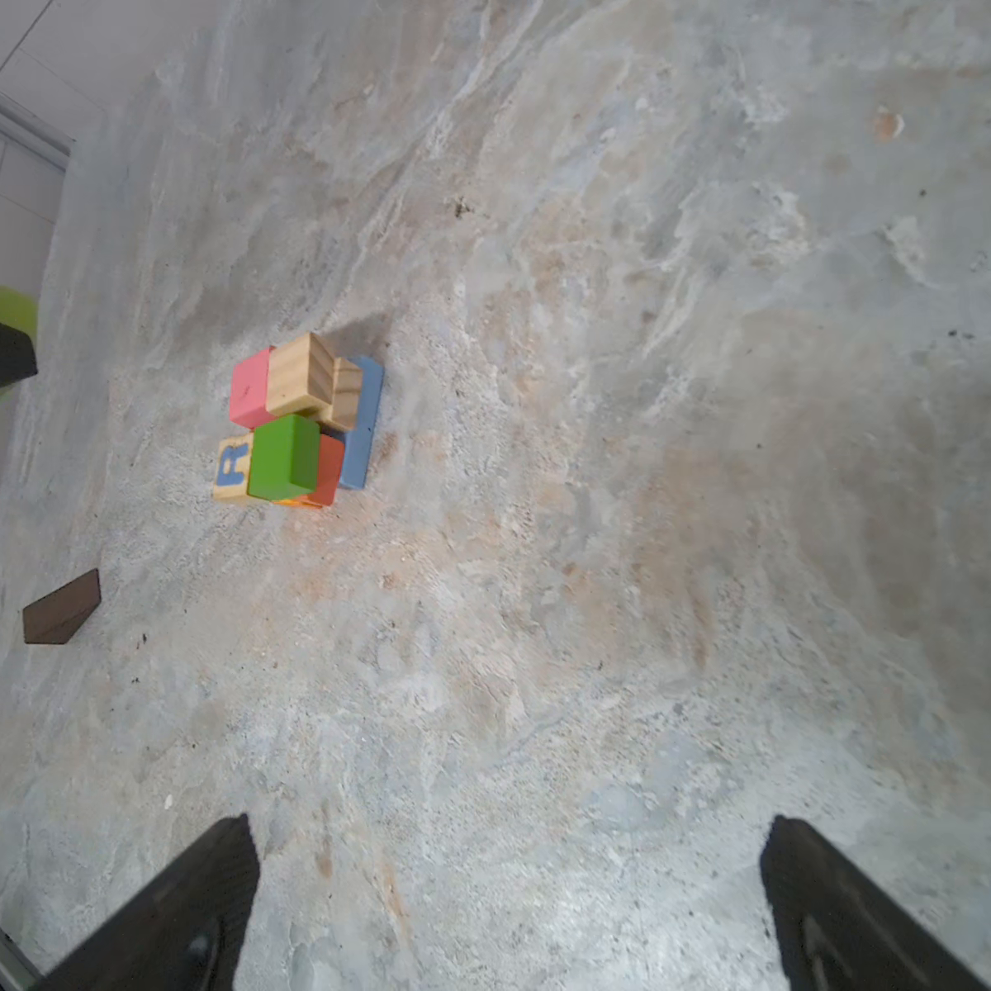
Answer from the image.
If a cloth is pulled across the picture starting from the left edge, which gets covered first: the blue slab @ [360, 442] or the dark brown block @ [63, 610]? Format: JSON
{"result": "the dark brown block"}

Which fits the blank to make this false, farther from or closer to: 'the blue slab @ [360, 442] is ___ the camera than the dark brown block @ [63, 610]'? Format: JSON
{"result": "farther from"}

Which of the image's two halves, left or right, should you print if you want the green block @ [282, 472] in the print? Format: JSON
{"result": "left"}

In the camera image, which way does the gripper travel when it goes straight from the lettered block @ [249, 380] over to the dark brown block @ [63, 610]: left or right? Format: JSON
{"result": "left"}

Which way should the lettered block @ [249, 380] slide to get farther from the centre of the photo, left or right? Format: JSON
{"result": "left"}

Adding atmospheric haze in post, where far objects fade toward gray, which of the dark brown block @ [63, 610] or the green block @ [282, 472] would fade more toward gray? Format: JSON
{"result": "the dark brown block"}

